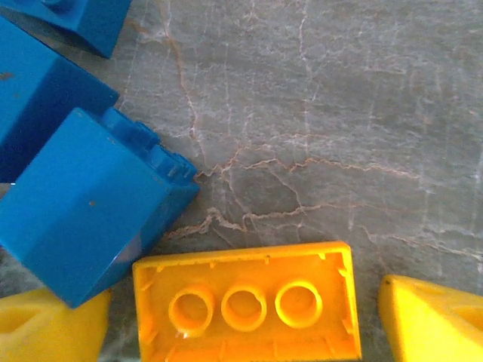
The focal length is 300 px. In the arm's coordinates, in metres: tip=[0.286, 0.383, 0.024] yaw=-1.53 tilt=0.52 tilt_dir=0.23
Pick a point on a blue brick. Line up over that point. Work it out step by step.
Blue brick: pixel (90, 219)
Going straight down, the gripper lands at: (245, 289)
Offset right in the image ≈ -0.034 m
Offset up in the image ≈ 0.024 m
Image right, in the arm's axes = (cos(yaw), sin(yaw)) = (cos(-1.53), sin(-1.53)) = (0.041, -0.999)
Image up, in the arm's axes = (-sin(yaw), cos(yaw)) = (0.999, 0.041)
Move = offset right × image right + offset up × image up = -0.034 × (0.041, -0.999) + 0.024 × (0.999, 0.041) = (0.023, 0.035) m
New position = tip + move = (0.286, 0.383) + (0.023, 0.035) = (0.309, 0.418) m
Length of the move = √(0.023² + 0.035²) = 0.042 m
Lined up before moving (within 0.02 m)? 0.042 ≥ 0.02, so no
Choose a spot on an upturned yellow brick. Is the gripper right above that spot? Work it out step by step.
Upturned yellow brick: pixel (244, 310)
Going straight down, the gripper lands at: (245, 289)
Offset right in the image ≈ 0.001 m
Offset up in the image ≈ -0.004 m
Image right, in the arm's axes = (cos(yaw), sin(yaw)) = (cos(-1.53), sin(-1.53)) = (0.041, -0.999)
Image up, in the arm's axes = (-sin(yaw), cos(yaw)) = (0.999, 0.041)
Move = offset right × image right + offset up × image up = 0.001 × (0.041, -0.999) + (-0.004) × (0.999, 0.041) = (-0.004, -0.001) m
New position = tip + move = (0.286, 0.383) + (-0.004, -0.001) = (0.282, 0.382) m
Length of the move = √((-0.004)² + (-0.001)²) = 0.004 m
Lined up (within 0.02 m)? 0.004 < 0.02, so yes
